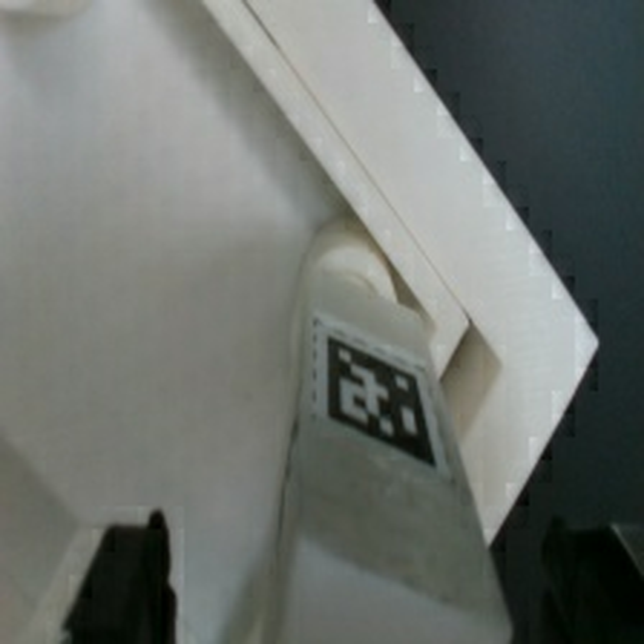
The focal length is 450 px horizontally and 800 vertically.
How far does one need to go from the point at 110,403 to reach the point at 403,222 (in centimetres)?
11.2

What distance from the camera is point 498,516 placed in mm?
136

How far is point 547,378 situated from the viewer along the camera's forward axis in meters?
0.129

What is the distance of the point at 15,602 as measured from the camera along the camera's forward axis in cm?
17.9

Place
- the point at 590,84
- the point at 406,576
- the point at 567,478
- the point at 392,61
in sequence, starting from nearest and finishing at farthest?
the point at 406,576, the point at 392,61, the point at 590,84, the point at 567,478

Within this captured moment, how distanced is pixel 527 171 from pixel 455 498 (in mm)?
94

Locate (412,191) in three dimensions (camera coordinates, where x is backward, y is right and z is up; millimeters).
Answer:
(-122, 23, 19)

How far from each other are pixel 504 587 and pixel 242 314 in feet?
0.374

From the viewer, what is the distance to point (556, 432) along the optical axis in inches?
6.41

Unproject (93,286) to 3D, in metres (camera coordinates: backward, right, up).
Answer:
(-0.158, -0.081, 0.006)

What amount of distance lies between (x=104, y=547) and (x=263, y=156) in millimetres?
91

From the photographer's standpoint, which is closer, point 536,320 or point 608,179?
point 536,320

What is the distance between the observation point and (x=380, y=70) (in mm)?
117

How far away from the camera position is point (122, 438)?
6.56 inches

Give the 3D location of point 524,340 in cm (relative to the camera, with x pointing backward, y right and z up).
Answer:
(-12.8, 5.5, -0.4)

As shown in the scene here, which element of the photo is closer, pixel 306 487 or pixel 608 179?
pixel 306 487

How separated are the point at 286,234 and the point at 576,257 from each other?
9.7 centimetres

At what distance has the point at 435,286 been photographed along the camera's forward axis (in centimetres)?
12.6

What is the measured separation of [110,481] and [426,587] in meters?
0.143

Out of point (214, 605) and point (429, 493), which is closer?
point (429, 493)

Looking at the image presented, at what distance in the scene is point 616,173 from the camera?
14.8cm

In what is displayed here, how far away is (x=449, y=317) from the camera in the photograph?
0.418ft

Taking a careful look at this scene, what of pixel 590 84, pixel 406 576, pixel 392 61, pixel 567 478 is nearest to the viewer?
pixel 406 576
